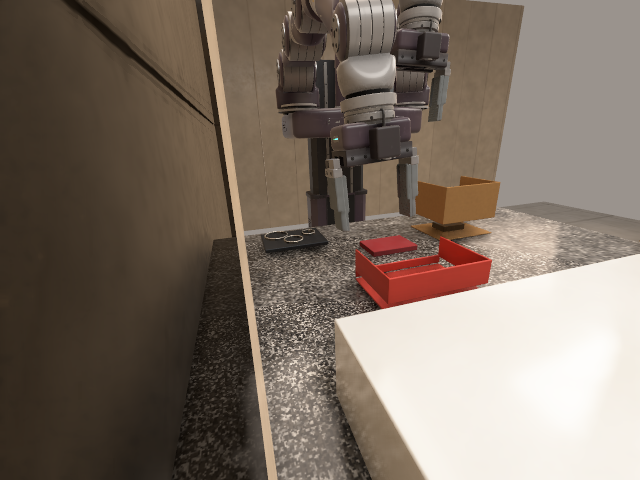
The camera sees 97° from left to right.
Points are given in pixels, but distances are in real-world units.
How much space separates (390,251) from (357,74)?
313 millimetres

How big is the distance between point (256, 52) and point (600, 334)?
371.6 centimetres

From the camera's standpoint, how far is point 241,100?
10.580 feet

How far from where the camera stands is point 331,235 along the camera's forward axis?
65.8 centimetres

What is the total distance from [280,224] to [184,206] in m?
3.47

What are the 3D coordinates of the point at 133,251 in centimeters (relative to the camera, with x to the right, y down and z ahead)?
(-12.1, 0.7, 18.5)

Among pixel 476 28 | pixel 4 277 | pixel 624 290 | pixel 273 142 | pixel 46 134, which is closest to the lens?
pixel 4 277

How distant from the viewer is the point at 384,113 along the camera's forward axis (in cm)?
33.3

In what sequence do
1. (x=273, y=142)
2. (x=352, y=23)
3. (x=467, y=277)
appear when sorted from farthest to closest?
(x=273, y=142) → (x=467, y=277) → (x=352, y=23)

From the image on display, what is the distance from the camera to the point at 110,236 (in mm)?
156

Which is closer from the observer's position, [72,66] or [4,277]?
[4,277]

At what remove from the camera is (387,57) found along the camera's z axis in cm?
33.2

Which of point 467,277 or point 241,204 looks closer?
point 467,277

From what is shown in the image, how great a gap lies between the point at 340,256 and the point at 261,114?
10.647ft

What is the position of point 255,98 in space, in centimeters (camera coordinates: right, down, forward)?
(-73.8, -161.9, 325.8)

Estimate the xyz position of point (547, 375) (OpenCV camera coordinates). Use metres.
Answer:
(0.134, 0.080, 0.167)

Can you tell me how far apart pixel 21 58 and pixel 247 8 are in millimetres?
3761

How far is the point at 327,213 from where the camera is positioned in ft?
3.84

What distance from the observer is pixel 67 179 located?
0.12 metres

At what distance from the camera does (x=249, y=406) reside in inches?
9.70

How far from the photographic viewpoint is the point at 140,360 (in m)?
0.17

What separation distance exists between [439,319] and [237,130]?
3527 millimetres
